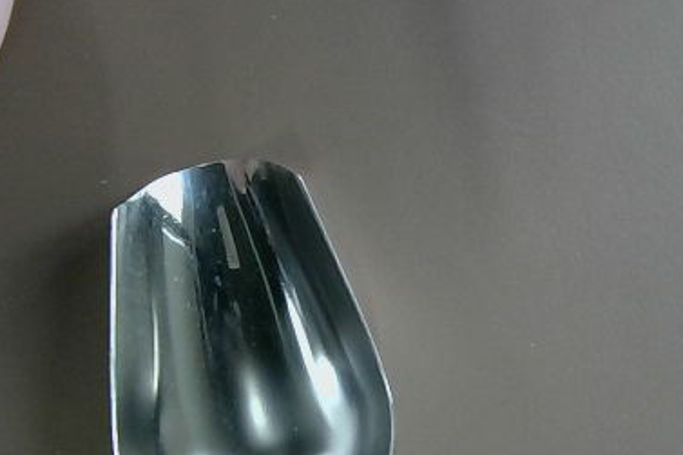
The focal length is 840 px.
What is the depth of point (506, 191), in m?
0.332
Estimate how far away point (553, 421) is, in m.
0.340
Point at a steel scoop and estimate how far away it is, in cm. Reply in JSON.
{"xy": [254, 425], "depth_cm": 30.8}
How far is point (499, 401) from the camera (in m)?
0.339
